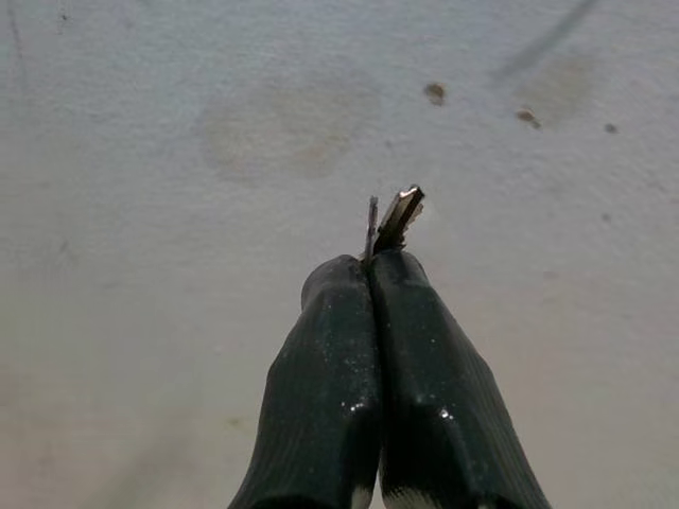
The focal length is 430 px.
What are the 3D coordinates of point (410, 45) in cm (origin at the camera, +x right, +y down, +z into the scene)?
(2.6, -7.4, 15.5)

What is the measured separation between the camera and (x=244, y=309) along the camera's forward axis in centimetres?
22.9

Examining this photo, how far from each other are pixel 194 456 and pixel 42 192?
0.658 feet

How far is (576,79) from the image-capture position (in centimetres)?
14.7

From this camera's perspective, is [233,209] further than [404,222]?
Yes

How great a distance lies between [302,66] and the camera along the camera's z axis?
0.168 metres

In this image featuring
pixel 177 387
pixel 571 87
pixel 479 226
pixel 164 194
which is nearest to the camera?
pixel 571 87

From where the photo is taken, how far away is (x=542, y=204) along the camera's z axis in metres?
0.168

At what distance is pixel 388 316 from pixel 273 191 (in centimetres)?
13.5

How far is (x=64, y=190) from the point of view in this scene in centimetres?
22.5

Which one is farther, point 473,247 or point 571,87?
point 473,247

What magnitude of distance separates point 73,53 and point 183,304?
131 mm

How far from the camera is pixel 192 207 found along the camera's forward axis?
0.209 metres

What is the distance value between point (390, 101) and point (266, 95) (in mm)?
51

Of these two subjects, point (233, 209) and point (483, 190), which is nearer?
point (483, 190)

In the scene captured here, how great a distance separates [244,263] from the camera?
0.708ft

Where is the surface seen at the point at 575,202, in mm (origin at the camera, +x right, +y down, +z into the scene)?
(91, -18, 164)

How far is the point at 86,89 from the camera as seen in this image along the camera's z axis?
0.194 m

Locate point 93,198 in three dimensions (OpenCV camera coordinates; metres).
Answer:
(-0.126, -0.027, 0.222)

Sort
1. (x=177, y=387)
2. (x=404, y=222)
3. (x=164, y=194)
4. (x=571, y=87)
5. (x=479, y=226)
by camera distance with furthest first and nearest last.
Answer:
1. (x=177, y=387)
2. (x=164, y=194)
3. (x=479, y=226)
4. (x=571, y=87)
5. (x=404, y=222)

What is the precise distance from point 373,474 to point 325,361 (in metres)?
0.018

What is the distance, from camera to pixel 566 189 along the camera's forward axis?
0.163 m

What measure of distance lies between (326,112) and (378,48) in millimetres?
31
